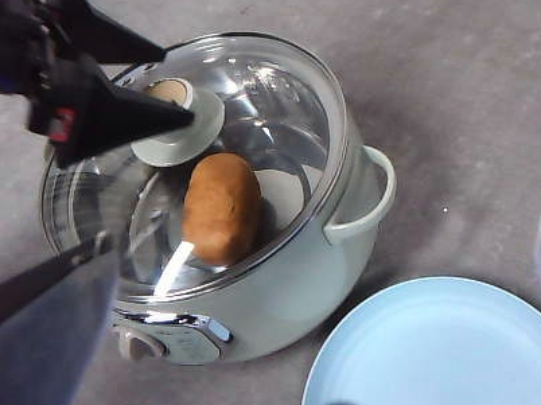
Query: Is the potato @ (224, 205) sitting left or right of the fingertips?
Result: left
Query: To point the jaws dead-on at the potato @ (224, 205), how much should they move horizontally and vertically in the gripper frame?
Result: left 8.2 cm, then down 14.7 cm
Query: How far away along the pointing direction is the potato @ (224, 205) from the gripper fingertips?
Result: 29.7 cm
